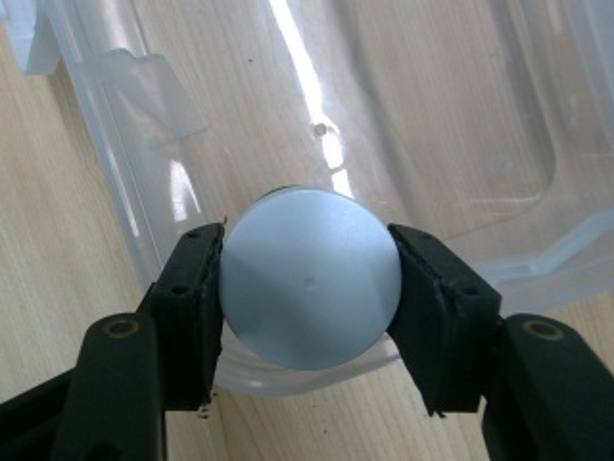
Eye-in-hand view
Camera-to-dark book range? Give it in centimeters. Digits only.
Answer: Not in view.
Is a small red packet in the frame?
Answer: Nope.
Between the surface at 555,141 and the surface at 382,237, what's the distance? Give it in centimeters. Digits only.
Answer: 17.4
